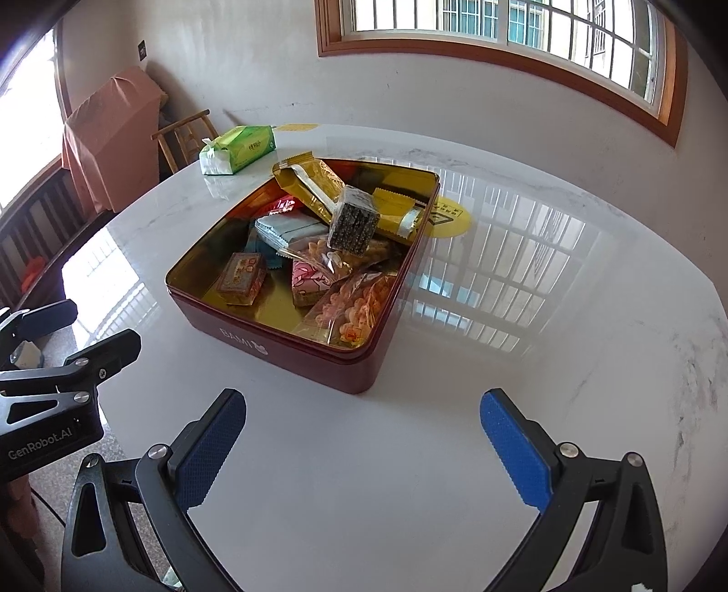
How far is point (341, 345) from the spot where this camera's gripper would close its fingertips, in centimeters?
4.3

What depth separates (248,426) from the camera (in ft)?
0.531

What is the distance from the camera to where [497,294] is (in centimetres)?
22.4

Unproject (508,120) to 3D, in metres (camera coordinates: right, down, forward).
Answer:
(0.544, -0.697, 0.760)

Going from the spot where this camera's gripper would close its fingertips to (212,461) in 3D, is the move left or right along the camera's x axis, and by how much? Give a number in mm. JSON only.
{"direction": "left", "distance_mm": 51}

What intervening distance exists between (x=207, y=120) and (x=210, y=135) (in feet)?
0.332

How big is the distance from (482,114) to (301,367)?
3.618ft

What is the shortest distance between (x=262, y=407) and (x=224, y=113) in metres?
1.862

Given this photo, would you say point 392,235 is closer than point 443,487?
No

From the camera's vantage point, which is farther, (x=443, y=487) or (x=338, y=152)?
(x=338, y=152)

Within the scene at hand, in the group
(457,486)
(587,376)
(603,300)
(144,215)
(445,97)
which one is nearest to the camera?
(457,486)

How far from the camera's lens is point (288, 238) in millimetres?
212

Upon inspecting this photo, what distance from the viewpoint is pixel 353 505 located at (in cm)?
13.1

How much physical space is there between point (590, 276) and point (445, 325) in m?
0.202

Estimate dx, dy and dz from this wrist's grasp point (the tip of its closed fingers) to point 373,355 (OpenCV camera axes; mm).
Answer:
(5, -12, 19)

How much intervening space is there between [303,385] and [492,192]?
35.4 cm

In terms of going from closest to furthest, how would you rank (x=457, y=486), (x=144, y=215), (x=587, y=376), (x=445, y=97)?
(x=457, y=486), (x=587, y=376), (x=144, y=215), (x=445, y=97)

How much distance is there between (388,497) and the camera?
0.437ft

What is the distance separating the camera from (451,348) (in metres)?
0.194

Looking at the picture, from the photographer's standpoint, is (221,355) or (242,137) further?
(242,137)

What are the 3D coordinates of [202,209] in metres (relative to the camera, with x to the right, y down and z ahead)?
(-0.239, -0.148, 0.351)

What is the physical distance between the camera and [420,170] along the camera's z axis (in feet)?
0.891

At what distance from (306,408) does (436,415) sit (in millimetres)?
83

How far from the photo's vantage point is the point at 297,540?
0.116 m

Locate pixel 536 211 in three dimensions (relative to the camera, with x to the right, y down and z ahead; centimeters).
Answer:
(24.4, -13.7, 32.0)

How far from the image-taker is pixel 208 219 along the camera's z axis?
329 millimetres

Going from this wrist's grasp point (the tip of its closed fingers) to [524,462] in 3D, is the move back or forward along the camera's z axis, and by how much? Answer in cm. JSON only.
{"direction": "back", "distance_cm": 6.2}
